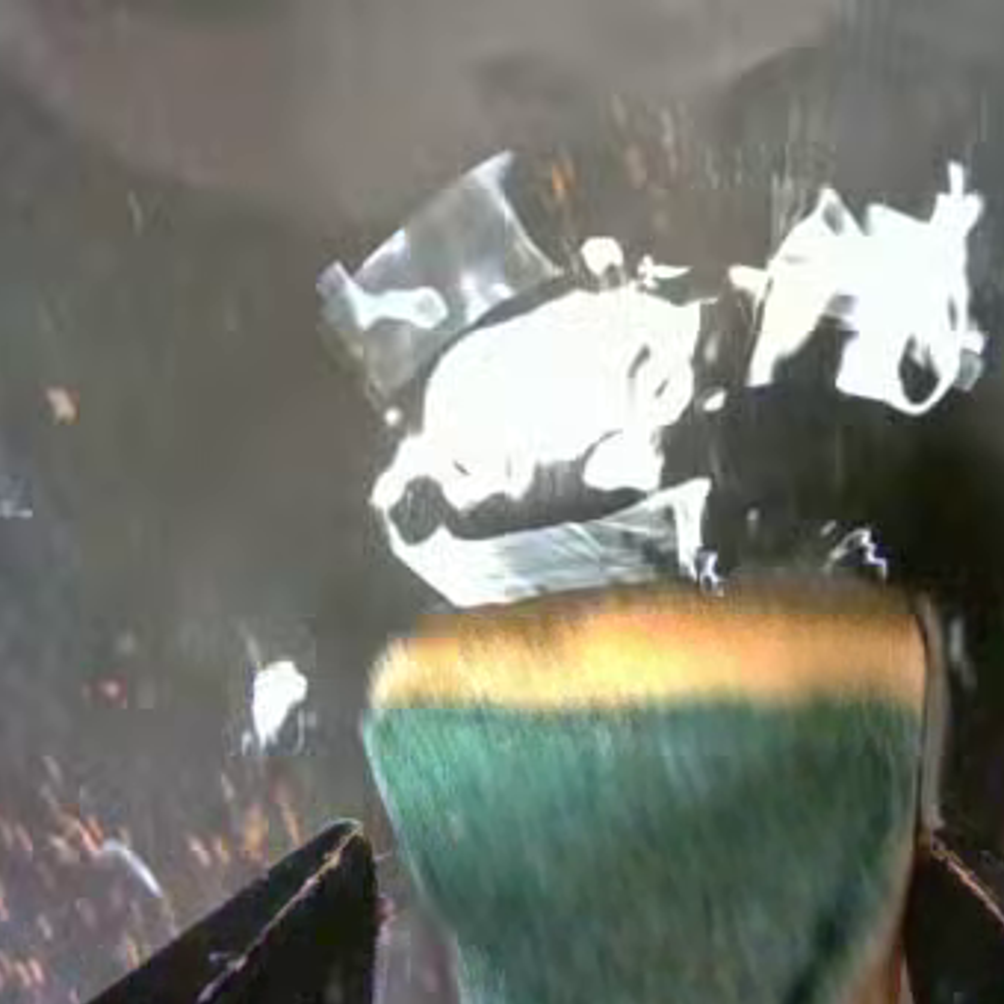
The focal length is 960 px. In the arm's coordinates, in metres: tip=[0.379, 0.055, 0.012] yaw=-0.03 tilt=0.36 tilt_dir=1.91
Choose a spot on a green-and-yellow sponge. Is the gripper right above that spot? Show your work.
Green-and-yellow sponge: pixel (648, 769)
Where the gripper would land: (636, 879)
Offset right in the image: about 0.003 m
Offset up in the image: about 0.016 m
Image right, in the arm's axes = (cos(yaw), sin(yaw)) = (cos(-0.03), sin(-0.03)) = (1.000, -0.030)
Image up, in the arm's axes = (-sin(yaw), cos(yaw)) = (0.030, 1.000)
Move = offset right * image right + offset up * image up = 0.003 * (1.000, -0.030) + 0.016 * (0.030, 1.000) = (0.003, 0.016) m
New position = tip + move = (0.379, 0.055) + (0.003, 0.016) = (0.382, 0.071) m
Distance to move = sqrt(0.003^2 + 0.016^2) = 0.016 m
Lined up (within 0.02 m)? 0.016 < 0.02, so yes
